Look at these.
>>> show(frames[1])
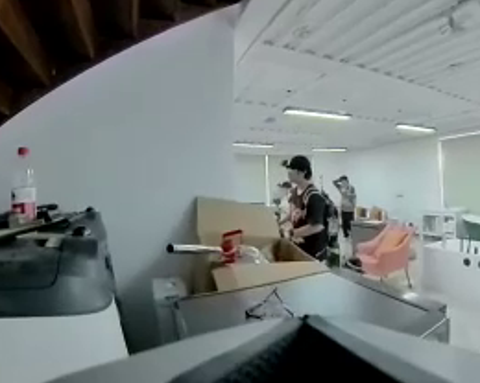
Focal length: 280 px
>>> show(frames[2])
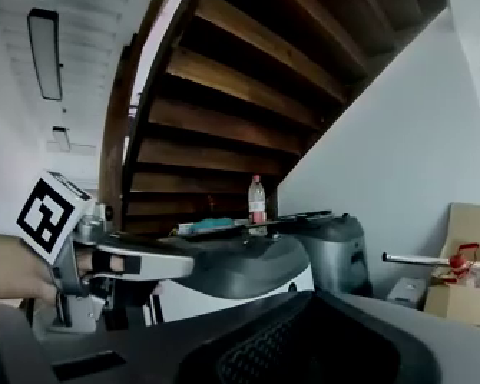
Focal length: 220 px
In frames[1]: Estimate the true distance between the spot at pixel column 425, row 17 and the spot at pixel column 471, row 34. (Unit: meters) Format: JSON {"answer_m": 0.62}
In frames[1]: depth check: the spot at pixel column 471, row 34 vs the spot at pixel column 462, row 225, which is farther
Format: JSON {"answer": "spot at pixel column 462, row 225"}
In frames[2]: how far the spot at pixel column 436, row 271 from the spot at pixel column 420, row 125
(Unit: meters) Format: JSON {"answer_m": 1.00}
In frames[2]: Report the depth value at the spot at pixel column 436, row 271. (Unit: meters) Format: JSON {"answer_m": 0.58}
